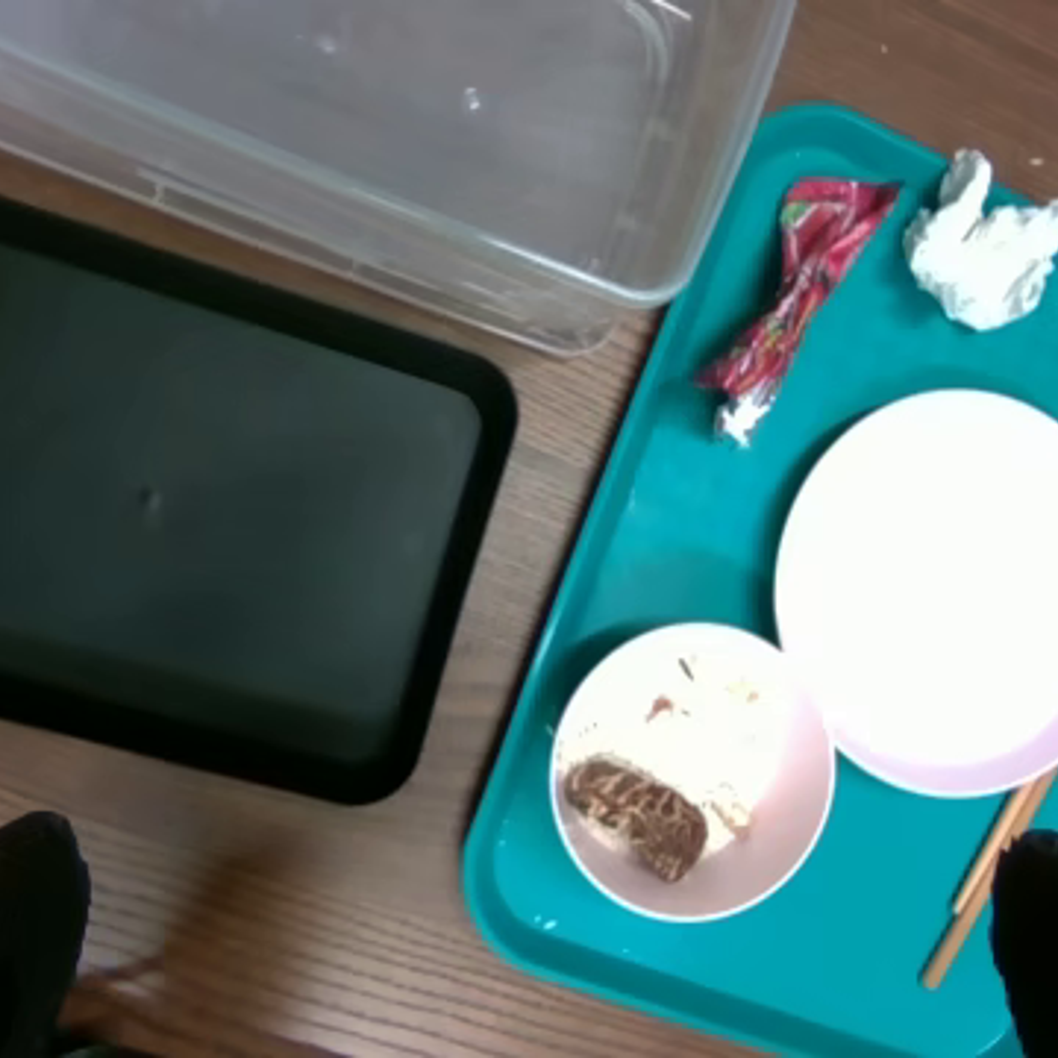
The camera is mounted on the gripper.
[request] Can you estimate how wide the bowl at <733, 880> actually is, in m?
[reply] roughly 0.118 meters
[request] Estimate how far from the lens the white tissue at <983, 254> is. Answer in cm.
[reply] roughly 42.8 centimeters
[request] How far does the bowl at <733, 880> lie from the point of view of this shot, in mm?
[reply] roughly 404 millimeters
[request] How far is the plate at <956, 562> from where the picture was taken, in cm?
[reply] roughly 45.4 centimeters
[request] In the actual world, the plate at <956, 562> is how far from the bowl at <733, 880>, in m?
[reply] roughly 0.184 meters
